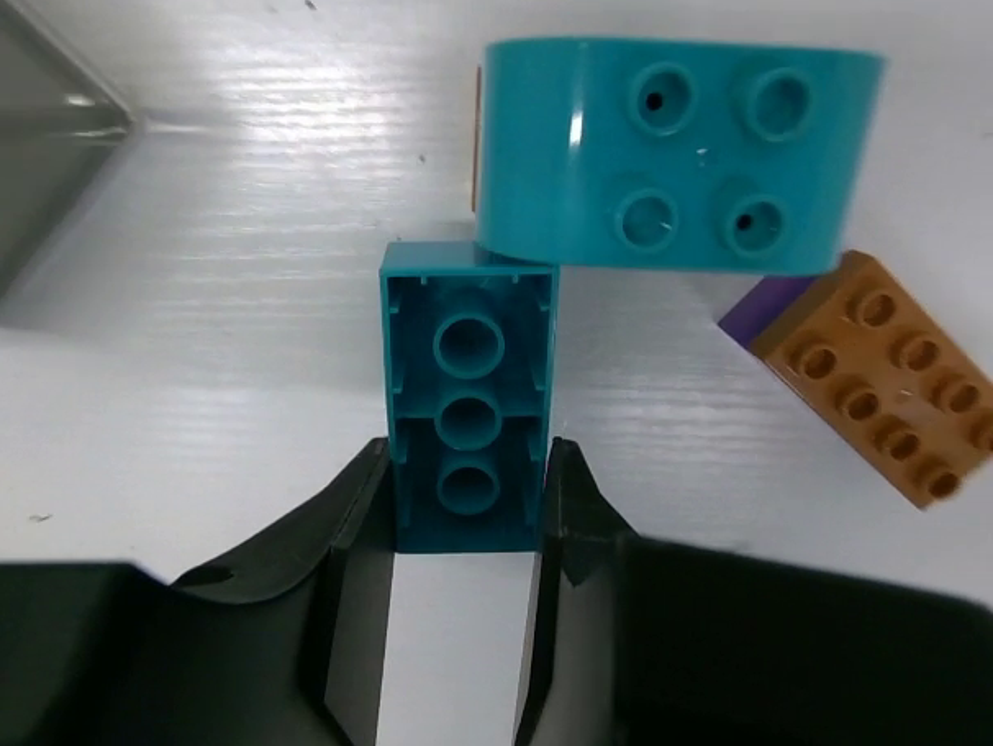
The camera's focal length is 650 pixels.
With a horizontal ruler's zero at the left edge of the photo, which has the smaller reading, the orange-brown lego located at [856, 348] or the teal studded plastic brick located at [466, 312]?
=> The teal studded plastic brick.
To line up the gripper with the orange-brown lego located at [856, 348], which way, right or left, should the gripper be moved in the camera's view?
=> Right.
